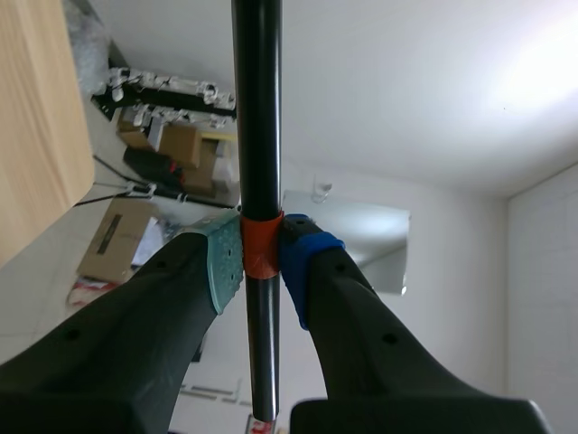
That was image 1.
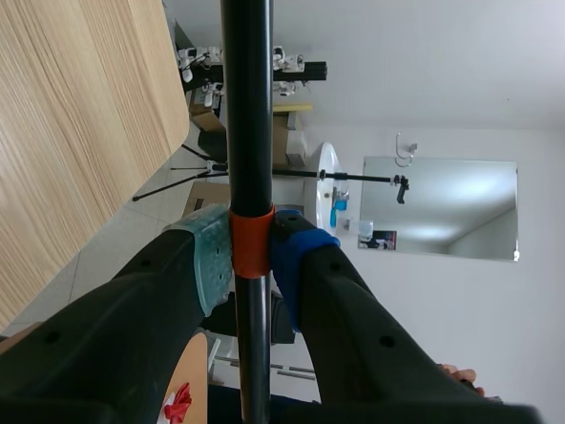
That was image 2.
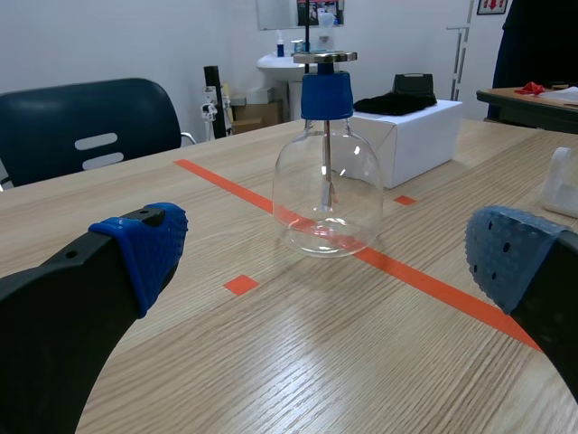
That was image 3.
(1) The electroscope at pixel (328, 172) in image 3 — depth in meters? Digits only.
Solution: 0.26
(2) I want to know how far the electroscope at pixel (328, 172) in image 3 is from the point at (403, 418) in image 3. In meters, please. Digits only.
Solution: 0.16
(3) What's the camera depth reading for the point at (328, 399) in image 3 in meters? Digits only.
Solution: 0.19
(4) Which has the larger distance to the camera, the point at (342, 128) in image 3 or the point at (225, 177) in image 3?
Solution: point at (225, 177) in image 3
